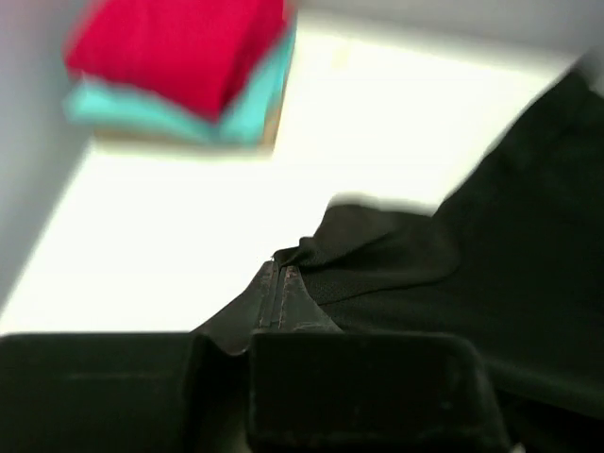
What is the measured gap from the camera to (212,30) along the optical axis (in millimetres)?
404

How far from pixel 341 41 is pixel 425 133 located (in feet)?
0.59

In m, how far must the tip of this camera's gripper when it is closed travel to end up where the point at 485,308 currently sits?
0.26

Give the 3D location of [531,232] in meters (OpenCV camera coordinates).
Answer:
(0.237, 0.003, 0.368)

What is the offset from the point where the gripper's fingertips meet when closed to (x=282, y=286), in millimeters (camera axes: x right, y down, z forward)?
(2, 0, -36)

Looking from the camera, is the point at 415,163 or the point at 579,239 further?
the point at 415,163

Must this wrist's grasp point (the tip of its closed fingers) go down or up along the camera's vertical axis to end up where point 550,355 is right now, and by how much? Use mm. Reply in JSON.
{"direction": "down", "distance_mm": 86}

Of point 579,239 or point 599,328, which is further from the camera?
point 579,239

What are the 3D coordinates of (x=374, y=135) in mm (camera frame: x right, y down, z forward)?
(97, -116, 453)

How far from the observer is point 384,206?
419 mm

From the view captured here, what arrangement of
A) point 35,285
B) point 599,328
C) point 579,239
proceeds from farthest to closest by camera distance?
point 35,285
point 579,239
point 599,328

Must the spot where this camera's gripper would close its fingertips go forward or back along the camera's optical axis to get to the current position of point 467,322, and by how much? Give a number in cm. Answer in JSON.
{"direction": "forward", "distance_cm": 17.1}

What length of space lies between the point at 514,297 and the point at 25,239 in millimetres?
521

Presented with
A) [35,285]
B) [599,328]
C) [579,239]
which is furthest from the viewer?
[35,285]

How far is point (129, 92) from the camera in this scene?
413 millimetres

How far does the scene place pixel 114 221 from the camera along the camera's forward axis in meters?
0.43

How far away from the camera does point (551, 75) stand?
1.528 feet

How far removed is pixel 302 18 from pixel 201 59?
0.20 metres

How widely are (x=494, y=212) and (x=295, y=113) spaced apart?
26.0cm

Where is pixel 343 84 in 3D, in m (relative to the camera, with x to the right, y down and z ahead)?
(0.064, -0.190, 0.483)

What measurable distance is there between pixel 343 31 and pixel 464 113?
0.658ft

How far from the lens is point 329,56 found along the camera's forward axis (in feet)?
1.64

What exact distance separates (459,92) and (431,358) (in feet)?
1.68

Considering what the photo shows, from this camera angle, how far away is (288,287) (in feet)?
0.37

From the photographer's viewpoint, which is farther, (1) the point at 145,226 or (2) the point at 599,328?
(1) the point at 145,226

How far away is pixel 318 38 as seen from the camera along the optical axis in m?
0.51

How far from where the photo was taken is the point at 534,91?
18.18 inches
